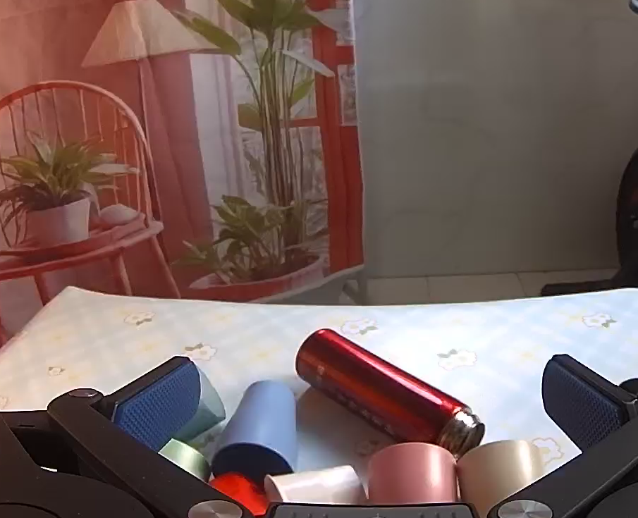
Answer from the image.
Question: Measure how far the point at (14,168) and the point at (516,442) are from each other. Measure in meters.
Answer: 0.986 meters or so.

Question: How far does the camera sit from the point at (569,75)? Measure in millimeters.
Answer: That's 1337 millimeters.

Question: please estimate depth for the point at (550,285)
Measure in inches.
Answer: The point at (550,285) sits about 58.0 inches away.

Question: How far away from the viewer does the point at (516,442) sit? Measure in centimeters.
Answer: I'd estimate 36.5 centimeters.

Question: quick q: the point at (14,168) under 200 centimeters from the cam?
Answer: yep

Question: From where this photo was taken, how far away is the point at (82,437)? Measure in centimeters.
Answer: Around 7.7 centimeters.

